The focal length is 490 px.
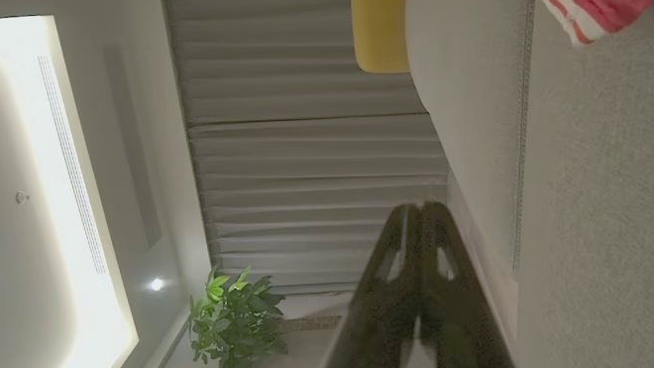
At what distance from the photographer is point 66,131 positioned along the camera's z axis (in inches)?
118.88

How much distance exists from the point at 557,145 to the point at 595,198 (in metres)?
0.06

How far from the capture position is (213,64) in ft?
12.66

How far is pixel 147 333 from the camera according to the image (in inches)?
154.77

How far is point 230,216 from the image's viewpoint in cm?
426.5

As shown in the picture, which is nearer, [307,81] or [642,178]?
[642,178]

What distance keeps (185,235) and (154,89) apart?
1.20 m

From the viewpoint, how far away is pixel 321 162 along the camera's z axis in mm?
3997

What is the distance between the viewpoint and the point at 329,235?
420.6cm

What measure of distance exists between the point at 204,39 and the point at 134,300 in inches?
76.99

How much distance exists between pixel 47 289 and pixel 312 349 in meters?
1.72

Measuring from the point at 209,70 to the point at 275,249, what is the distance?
1540 millimetres

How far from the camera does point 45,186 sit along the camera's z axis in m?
2.90

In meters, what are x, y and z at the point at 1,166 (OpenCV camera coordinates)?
(-1.534, -0.086, 2.599)

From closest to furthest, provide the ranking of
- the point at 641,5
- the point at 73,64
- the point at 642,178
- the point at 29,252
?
the point at 641,5 < the point at 642,178 < the point at 29,252 < the point at 73,64

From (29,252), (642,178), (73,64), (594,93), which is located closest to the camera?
(642,178)

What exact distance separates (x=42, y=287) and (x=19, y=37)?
1.29 metres

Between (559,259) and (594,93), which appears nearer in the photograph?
(594,93)

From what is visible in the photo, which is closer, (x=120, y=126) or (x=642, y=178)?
(x=642, y=178)

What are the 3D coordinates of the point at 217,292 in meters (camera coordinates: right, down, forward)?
(-0.782, 0.792, 3.779)

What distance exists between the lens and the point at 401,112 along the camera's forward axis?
3765mm

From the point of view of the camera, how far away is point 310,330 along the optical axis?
3824 millimetres

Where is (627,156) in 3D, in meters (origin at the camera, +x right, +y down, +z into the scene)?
(0.134, -0.012, 0.200)
